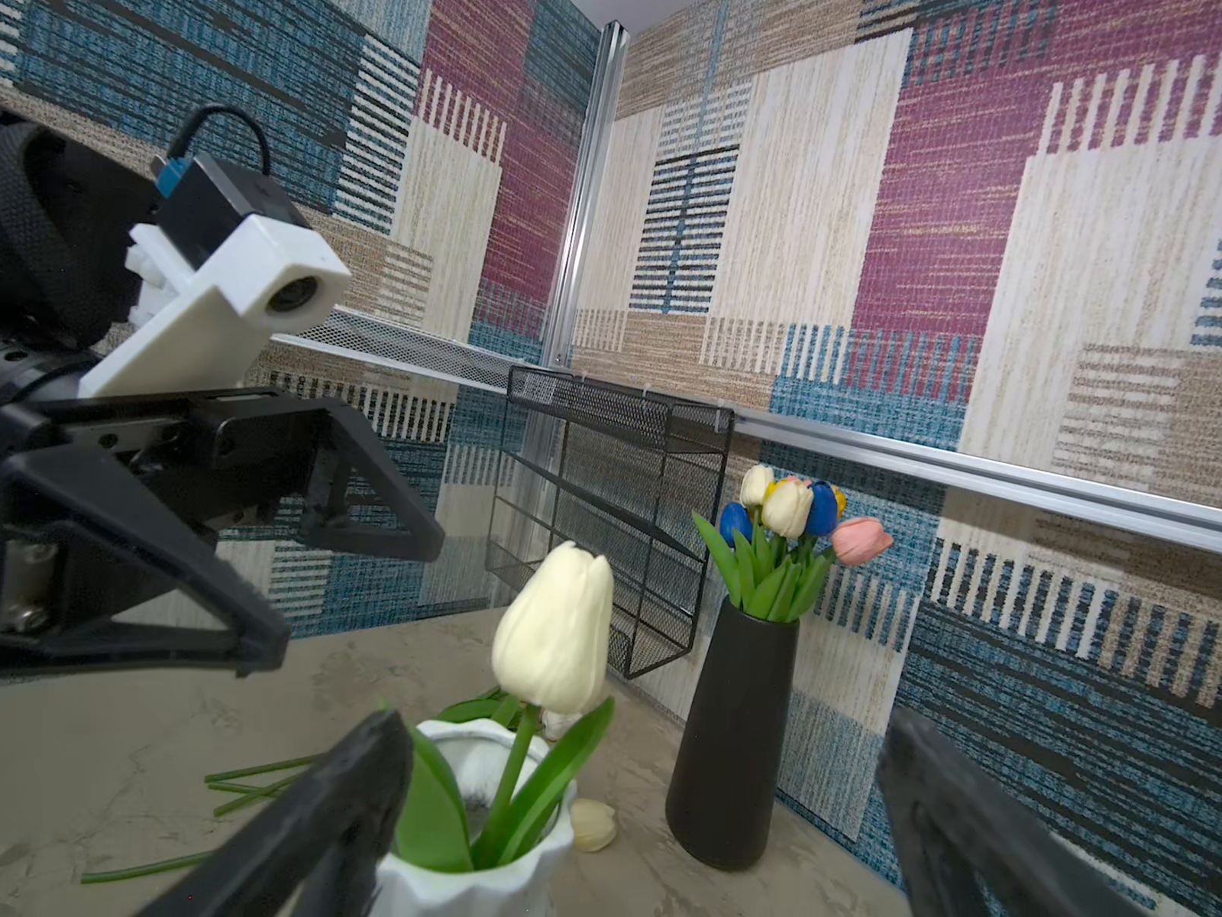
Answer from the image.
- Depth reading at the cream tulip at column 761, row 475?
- I'd say 50.1 cm.
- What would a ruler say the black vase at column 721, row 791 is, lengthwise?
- About 21.1 cm, I think.
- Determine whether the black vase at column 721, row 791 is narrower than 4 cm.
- no
